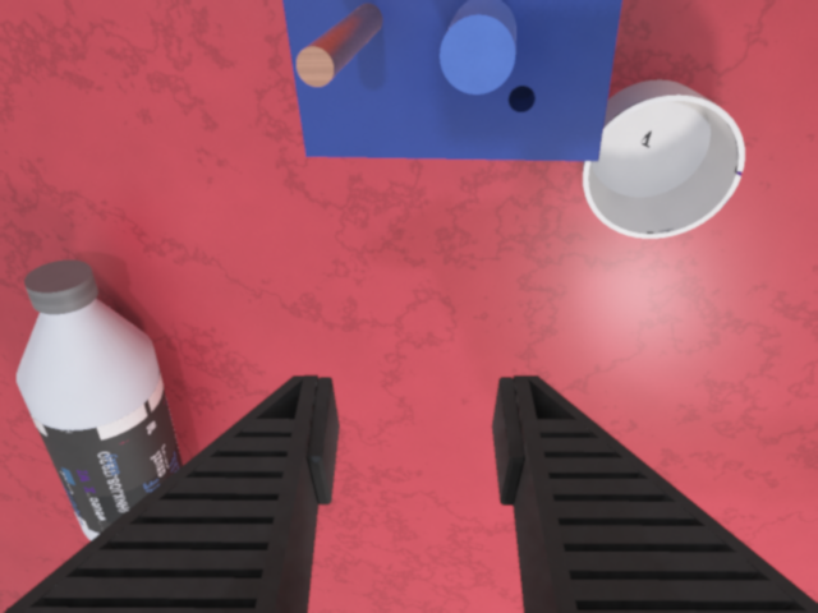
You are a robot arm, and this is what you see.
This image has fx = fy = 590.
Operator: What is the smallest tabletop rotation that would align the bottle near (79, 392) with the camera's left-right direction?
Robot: 86°
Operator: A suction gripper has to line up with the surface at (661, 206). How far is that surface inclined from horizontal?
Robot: 84°
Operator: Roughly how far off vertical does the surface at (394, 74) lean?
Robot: 90°
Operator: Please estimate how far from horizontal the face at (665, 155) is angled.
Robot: 0°
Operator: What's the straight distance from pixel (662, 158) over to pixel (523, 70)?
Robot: 10.6 centimetres
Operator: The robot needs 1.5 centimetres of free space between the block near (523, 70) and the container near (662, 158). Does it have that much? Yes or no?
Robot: No
